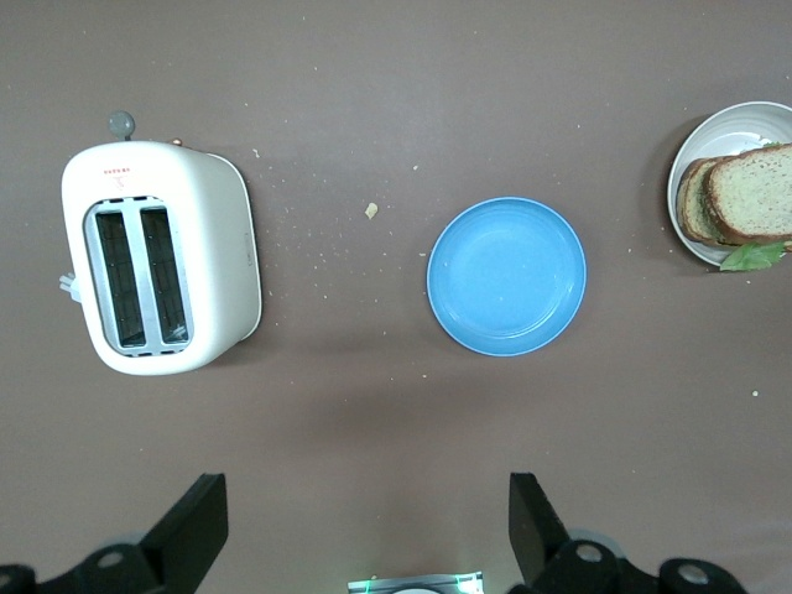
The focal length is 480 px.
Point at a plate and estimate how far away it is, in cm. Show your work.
Position in the image: (507, 262)
Edges: (449, 334), (564, 219)
Apparent span = sqrt((564 - 449)^2 + (334 - 219)^2) = 163 px
Physical span: about 19.9 cm
Depth = focal length * physical span / apparent span = 480 * 19.9 / 163 = 58.6 cm
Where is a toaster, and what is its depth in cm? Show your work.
Position in the image: (166, 284)
Edges: (161, 142), (161, 374)
Apparent span = 374 - 142 = 232 px
Physical span: about 21.6 cm
Depth = focal length * physical span / apparent span = 480 * 21.6 / 232 = 44.7 cm
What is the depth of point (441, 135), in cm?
58.2
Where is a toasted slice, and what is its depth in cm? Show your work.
Position in the image: (749, 186)
Edges: (748, 152), (748, 241)
Apparent span = 241 - 152 = 89 px
Physical span: about 10.3 cm
Depth = focal length * physical span / apparent span = 480 * 10.3 / 89 = 55.6 cm
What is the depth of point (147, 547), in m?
0.113
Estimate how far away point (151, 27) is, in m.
0.554
